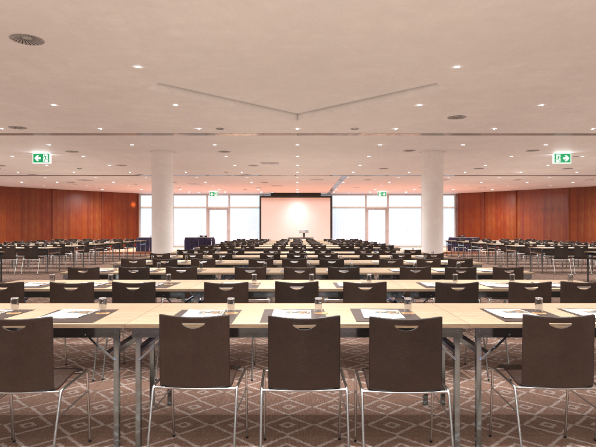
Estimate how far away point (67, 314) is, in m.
3.793
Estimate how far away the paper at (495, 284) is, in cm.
577.7
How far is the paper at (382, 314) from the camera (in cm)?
378.8
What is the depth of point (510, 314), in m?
3.806
